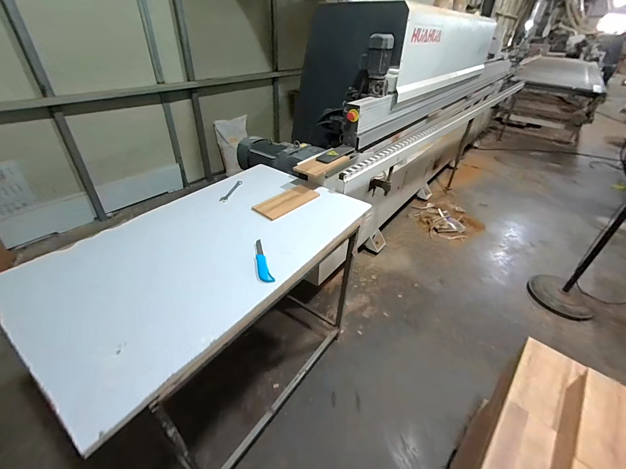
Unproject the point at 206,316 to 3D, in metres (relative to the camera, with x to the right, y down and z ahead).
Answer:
(-0.366, 0.283, 1.018)

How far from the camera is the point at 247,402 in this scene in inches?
59.99

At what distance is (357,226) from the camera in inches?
50.50

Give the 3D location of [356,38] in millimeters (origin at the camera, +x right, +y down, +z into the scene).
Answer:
(267, -1208, 1819)

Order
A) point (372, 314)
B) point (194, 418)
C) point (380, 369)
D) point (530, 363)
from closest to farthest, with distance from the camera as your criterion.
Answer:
point (530, 363), point (194, 418), point (380, 369), point (372, 314)

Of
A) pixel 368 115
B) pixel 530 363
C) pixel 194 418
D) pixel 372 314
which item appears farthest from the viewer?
pixel 372 314

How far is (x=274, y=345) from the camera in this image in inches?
70.67

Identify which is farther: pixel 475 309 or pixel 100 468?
pixel 475 309

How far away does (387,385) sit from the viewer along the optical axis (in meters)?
1.74

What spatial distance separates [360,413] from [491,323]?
3.605 feet

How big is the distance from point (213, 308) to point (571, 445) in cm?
108.2

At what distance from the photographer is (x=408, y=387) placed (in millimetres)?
1763

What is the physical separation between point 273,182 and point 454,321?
1522 millimetres

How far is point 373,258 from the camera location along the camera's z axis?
2399 mm

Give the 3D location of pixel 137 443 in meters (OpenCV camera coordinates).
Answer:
(-0.698, 0.834, 1.179)

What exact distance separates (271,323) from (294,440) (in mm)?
619

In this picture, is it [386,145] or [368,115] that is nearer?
[368,115]

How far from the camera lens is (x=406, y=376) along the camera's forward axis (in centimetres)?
179.4

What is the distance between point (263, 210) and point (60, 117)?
188.0cm

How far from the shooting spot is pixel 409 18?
162.9cm

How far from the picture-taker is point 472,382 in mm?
1779

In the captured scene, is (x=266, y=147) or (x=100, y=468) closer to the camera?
(x=100, y=468)

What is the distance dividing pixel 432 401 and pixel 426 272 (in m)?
0.97
